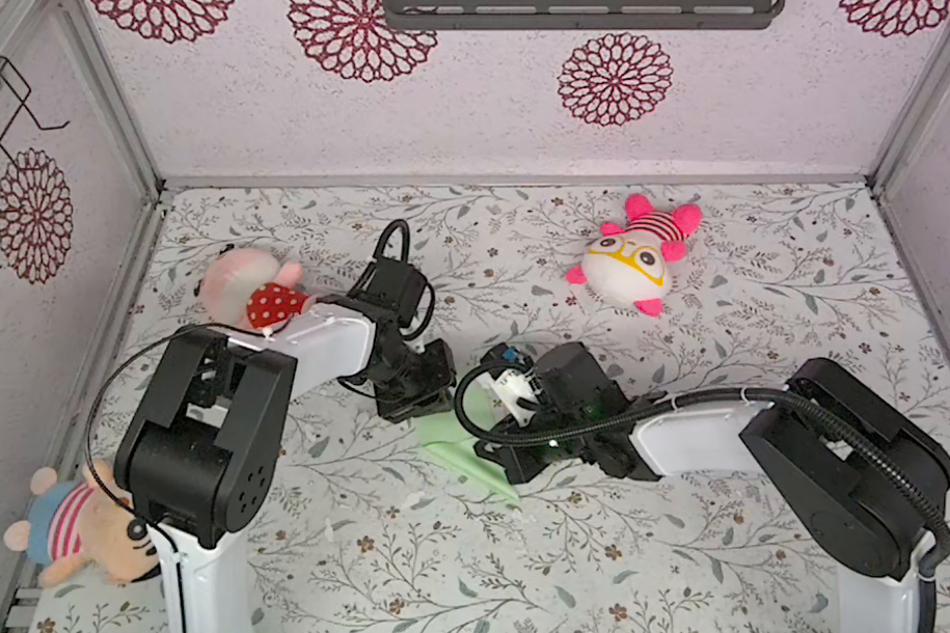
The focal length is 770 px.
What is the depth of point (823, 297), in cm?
109.9
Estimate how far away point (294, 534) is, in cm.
88.4
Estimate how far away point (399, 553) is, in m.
0.869
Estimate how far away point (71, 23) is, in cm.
101.9
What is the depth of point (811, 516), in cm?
53.8
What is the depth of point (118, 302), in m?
1.150
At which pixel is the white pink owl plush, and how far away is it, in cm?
(629, 266), 103.0 cm
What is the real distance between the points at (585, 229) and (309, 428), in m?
0.498
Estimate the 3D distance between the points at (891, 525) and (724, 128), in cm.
82.4
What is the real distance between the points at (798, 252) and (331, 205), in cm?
71.7
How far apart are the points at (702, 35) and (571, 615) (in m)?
0.772
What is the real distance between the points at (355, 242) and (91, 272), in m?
0.374
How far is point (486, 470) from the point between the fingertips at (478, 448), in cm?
3.4
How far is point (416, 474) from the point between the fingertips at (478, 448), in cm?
8.0
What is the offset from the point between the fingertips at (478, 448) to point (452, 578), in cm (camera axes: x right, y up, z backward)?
-2.8, -12.0, 9.3
